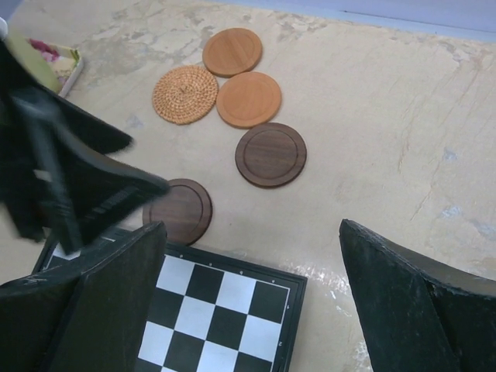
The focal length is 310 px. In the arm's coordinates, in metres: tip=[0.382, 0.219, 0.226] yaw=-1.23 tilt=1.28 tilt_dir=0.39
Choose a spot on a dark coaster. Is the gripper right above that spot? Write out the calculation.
Dark coaster: at (271, 151)
Where the gripper would land: (281, 277)
Error right in the image ≈ -0.007 m
Error up in the image ≈ 0.155 m
Image right, in the arm's axes = (cos(yaw), sin(yaw)) = (cos(-1.23), sin(-1.23)) = (0.334, -0.942)
Image up, in the arm's axes = (-sin(yaw), cos(yaw)) = (0.942, 0.334)
Move = error right × image right + error up × image up = -0.007 × (0.334, -0.942) + 0.155 × (0.942, 0.334) = (0.144, 0.058) m
Goal = tip + move = (0.382, 0.219) + (0.144, 0.058) = (0.526, 0.277) m
Length of the move = √(0.144² + 0.058²) = 0.155 m
Lined up (within 0.02 m)? 0.155 ≥ 0.02, so no
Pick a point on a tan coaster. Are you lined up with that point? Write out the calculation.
Tan coaster: at (184, 93)
Where the gripper would land: (281, 277)
Error right in the image ≈ -0.131 m
Error up in the image ≈ 0.259 m
Image right, in the arm's axes = (cos(yaw), sin(yaw)) = (cos(-1.23), sin(-1.23)) = (0.334, -0.942)
Image up, in the arm's axes = (-sin(yaw), cos(yaw)) = (0.942, 0.334)
Move = error right × image right + error up × image up = -0.131 × (0.334, -0.942) + 0.259 × (0.942, 0.334) = (0.200, 0.210) m
Goal = tip + move = (0.382, 0.219) + (0.200, 0.210) = (0.582, 0.429) m
Length of the move = √(0.200² + 0.210²) = 0.290 m
Lined up (within 0.02 m)? 0.290 ≥ 0.02, so no
